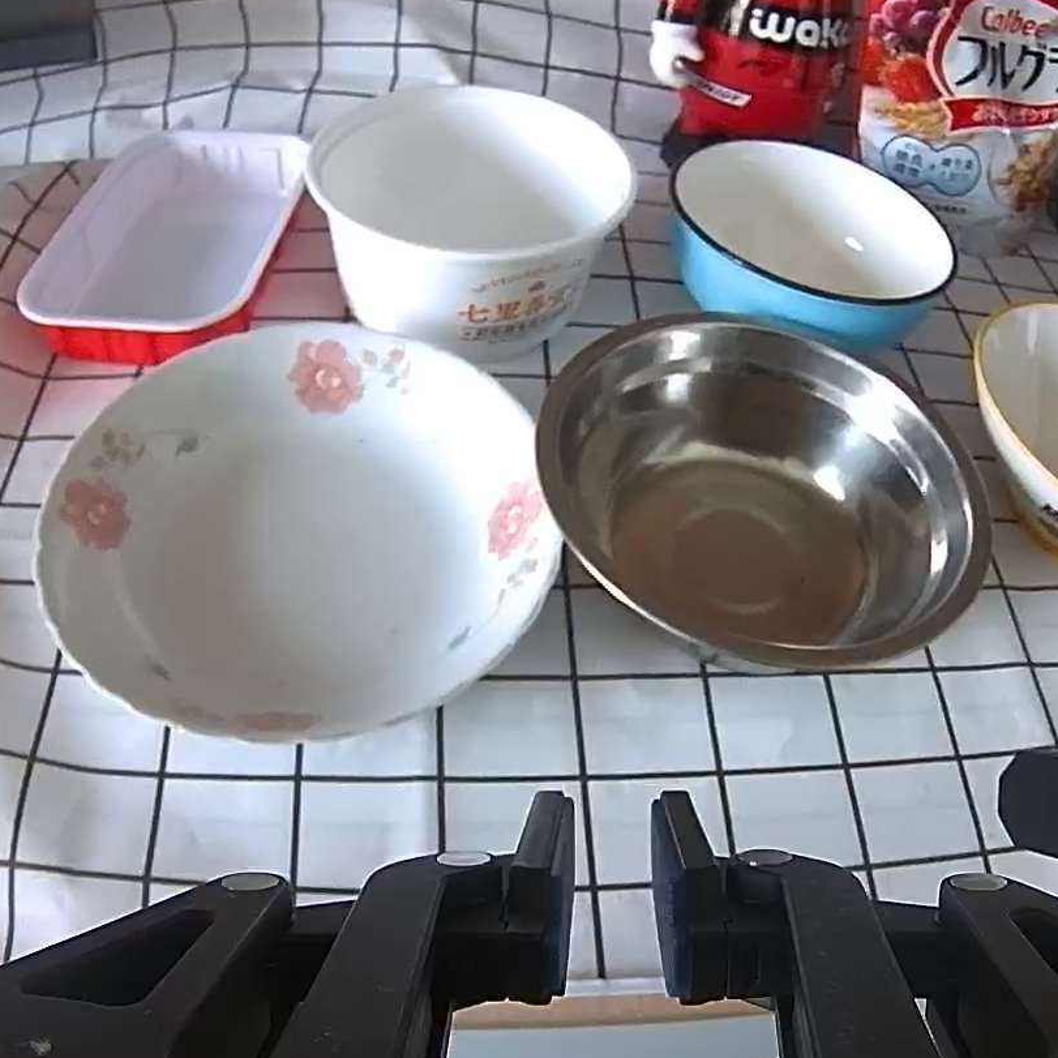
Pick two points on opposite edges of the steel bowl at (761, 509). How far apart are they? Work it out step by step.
True size ~ 16.9 cm
Edge pixels: (537, 427), (986, 564)
Apparent size = sqrt((986 - 537)**2 + (564 - 427)**2) = 469 px
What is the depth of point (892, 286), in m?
0.452
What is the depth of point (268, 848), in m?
0.291
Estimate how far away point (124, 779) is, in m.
0.294
